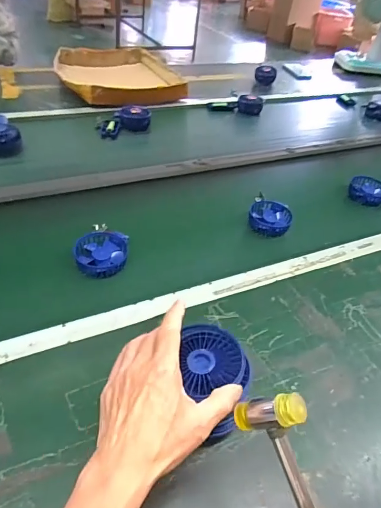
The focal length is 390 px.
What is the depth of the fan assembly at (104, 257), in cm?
66.2
